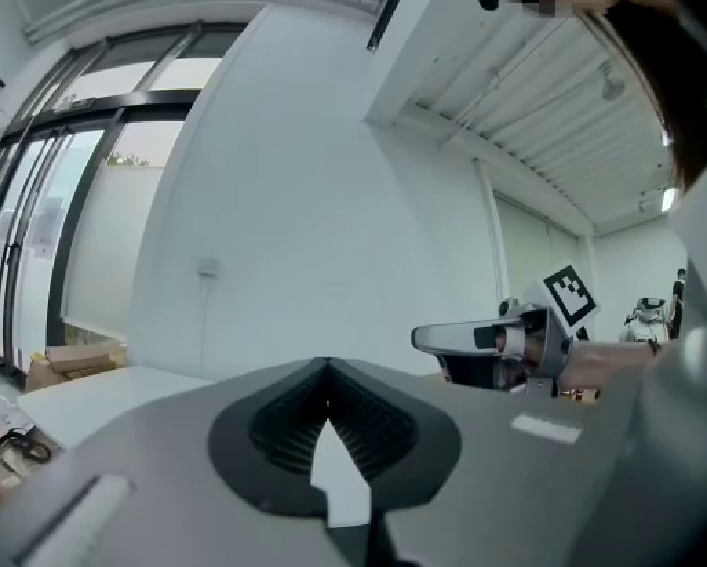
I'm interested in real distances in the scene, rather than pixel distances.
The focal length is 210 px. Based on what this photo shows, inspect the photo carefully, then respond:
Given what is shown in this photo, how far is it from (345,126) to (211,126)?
888 mm

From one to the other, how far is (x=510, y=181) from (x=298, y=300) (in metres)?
2.536

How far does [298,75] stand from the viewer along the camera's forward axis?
111.8 cm

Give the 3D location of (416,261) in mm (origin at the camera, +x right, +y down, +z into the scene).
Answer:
(378, -126, 1224)

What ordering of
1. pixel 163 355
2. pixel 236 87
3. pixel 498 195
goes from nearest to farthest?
pixel 163 355
pixel 236 87
pixel 498 195

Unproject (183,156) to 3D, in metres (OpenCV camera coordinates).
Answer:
(-0.934, -0.693, 0.792)

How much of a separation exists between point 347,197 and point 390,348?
0.857 m

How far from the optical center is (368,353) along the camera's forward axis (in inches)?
41.38

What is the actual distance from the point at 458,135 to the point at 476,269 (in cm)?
116.2

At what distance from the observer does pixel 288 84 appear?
1.079 metres

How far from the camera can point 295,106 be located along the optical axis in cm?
107.4

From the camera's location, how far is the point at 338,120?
1.172 m

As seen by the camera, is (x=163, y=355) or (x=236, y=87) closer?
(x=163, y=355)

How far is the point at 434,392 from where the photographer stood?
3.34 inches

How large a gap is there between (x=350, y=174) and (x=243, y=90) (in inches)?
40.52

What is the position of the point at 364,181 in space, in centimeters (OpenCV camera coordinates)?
(7.9, -61.6, 117.3)

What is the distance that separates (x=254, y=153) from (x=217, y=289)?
782mm

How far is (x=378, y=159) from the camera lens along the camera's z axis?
1.236 m

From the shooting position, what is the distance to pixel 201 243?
821mm

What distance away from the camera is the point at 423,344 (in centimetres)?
20.2

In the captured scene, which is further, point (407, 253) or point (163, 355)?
point (407, 253)

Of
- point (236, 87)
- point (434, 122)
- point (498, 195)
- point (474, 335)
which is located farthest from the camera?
point (498, 195)

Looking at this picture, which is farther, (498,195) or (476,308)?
(498,195)
